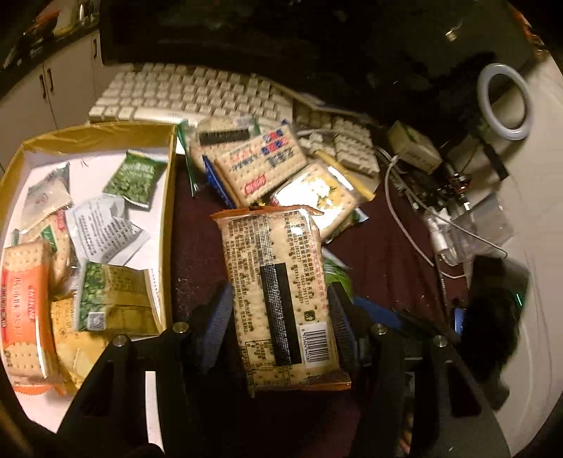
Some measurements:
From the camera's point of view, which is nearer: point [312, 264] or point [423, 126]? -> point [312, 264]
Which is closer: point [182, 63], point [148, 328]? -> point [148, 328]
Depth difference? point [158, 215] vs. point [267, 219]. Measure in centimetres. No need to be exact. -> 5
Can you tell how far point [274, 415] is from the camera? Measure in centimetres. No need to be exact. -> 13
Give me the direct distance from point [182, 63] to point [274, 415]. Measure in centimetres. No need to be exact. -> 43
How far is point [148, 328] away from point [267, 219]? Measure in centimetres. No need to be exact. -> 11
